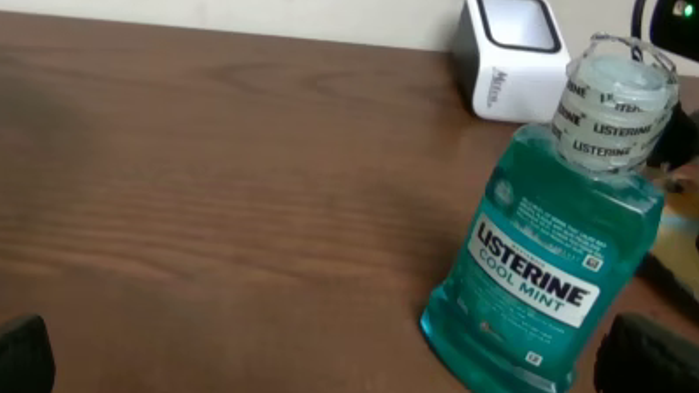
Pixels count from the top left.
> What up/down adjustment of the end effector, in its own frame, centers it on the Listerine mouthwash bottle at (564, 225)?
5.2 centimetres down
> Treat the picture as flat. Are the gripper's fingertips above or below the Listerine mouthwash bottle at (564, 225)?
below
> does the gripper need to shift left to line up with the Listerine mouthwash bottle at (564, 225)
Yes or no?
no
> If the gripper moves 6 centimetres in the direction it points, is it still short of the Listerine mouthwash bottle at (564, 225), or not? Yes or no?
yes
